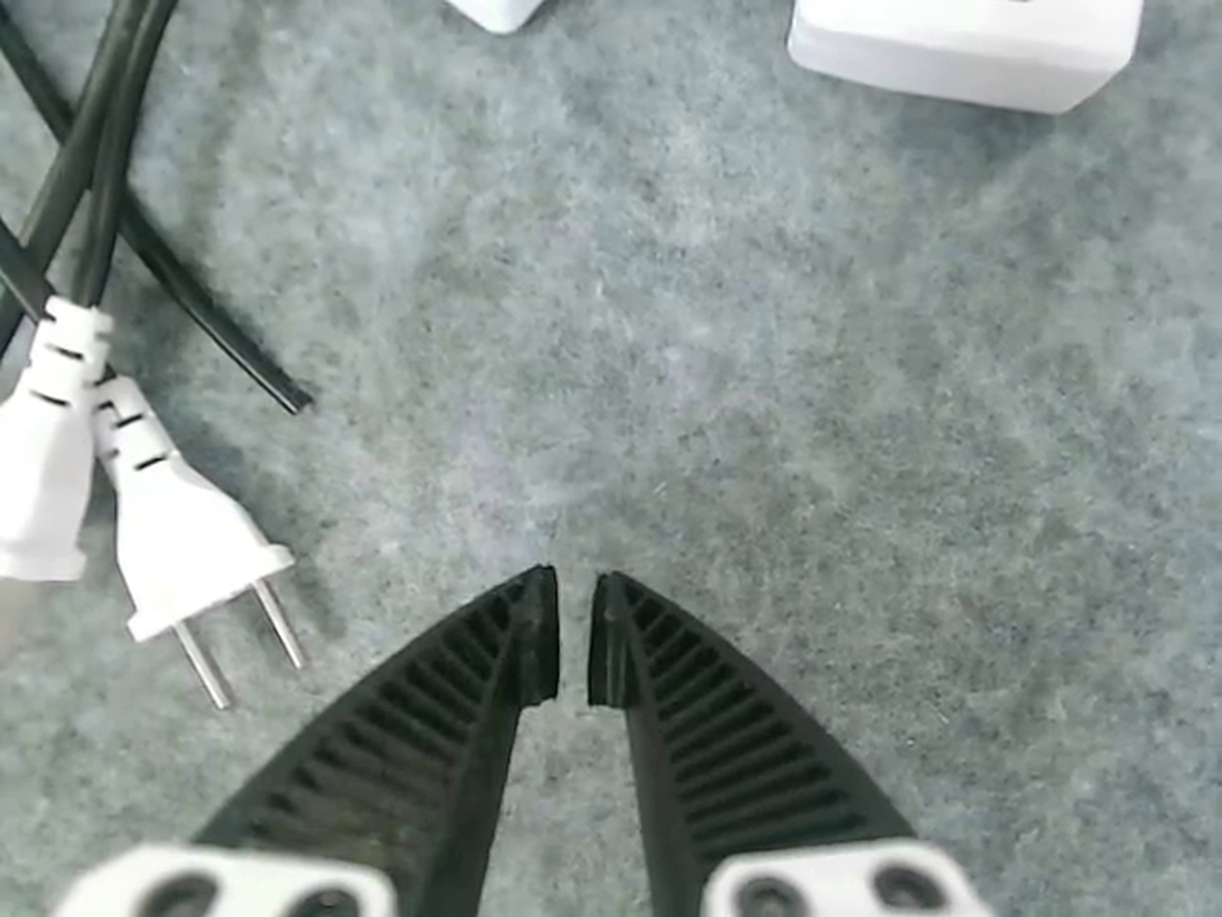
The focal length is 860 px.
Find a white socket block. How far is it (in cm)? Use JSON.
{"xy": [1028, 56], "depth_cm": 12.8}
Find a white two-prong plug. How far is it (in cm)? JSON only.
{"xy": [193, 549], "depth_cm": 13.2}
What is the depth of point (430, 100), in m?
0.141
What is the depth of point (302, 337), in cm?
14.1
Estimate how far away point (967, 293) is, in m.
0.151
